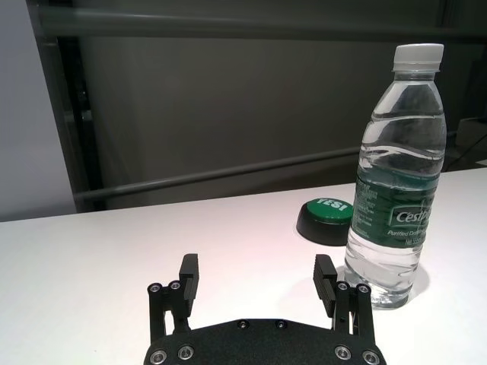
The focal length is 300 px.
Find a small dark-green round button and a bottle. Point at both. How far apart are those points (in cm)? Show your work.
Small dark-green round button: at (325, 217), depth ≈ 38.3 cm
Bottle: at (405, 136), depth ≈ 22.4 cm
Gap in the image plane ≈ 8.1 cm
Depth gap = 38.3 - 22.4 = 15.9 cm
Straight-line distance = √(gap in the image plane² + depth gap²) = √(8.1² + 15.9²) = 17.8 cm
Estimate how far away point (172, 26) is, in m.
0.64
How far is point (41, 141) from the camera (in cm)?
47.1
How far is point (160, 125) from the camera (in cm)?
92.3
